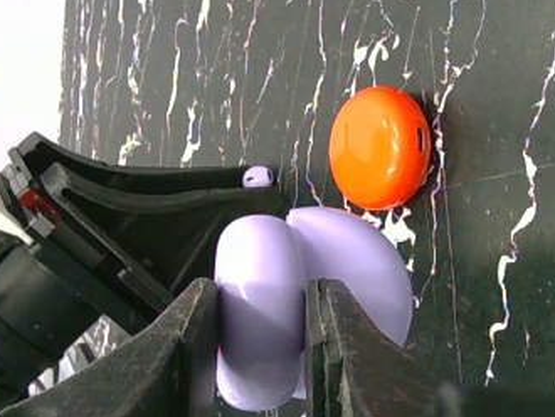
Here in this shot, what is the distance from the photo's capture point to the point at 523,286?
220 millimetres

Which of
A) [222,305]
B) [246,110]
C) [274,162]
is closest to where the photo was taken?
[222,305]

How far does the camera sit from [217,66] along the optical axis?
1.376ft

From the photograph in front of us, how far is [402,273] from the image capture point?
0.161 m

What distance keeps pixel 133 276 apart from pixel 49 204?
0.048 m

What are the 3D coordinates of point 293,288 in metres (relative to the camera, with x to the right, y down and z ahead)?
(0.004, 0.017, 0.143)

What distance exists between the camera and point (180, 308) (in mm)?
120

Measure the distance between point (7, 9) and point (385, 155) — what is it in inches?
25.21

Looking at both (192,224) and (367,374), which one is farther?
(192,224)

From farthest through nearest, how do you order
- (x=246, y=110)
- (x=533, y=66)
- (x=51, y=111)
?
(x=51, y=111) → (x=246, y=110) → (x=533, y=66)

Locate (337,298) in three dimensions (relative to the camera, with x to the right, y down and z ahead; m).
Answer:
(0.011, 0.017, 0.125)

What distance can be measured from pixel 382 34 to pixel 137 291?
0.514 feet

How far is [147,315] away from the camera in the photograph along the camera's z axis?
312 millimetres

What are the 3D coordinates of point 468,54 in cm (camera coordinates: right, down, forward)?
(7.0, -5.6, 24.0)

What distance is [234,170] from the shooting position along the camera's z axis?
0.365 m

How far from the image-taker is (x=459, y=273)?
245 mm

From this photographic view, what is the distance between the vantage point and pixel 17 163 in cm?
30.8

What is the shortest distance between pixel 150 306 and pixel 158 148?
0.722 ft

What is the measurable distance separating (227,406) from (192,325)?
0.321 meters

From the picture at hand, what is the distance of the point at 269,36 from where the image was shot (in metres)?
0.363

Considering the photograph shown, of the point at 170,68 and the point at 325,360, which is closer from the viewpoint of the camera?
the point at 325,360

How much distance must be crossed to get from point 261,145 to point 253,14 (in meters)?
0.076

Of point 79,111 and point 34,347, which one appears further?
point 79,111
